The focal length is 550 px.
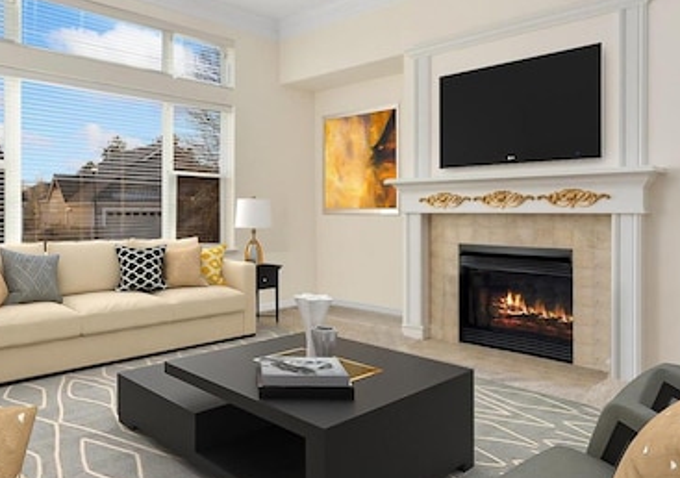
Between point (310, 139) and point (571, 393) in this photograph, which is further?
point (310, 139)

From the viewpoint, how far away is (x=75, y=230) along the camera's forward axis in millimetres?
4627

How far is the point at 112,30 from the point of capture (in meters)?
4.75

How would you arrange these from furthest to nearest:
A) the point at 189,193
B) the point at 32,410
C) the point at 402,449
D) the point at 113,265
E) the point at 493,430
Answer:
the point at 189,193, the point at 113,265, the point at 493,430, the point at 402,449, the point at 32,410

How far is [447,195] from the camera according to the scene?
15.2ft

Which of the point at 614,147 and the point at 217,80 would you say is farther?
the point at 217,80

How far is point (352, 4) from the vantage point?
17.3 ft

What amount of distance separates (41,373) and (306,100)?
411cm

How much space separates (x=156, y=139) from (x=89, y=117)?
26.3 inches

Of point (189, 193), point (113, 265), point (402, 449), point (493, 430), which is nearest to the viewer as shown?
point (402, 449)

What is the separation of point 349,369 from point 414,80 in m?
3.23

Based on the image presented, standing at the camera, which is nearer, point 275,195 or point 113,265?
point 113,265

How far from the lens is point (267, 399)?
197 cm

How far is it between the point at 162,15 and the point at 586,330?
4407 mm

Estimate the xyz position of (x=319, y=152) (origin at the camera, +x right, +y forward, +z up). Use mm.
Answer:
(-252, 6350, 989)

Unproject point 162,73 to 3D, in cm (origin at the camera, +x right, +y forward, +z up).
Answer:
(-167, 506, 155)

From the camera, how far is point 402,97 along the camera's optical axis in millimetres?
5319

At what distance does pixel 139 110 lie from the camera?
5.03 metres

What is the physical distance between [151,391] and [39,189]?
278 centimetres

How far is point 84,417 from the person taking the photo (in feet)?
8.93

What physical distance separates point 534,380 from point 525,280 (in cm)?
100

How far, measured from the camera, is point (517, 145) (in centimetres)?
431

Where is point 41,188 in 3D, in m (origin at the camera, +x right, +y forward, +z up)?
(-2.47, 4.41, 0.42)
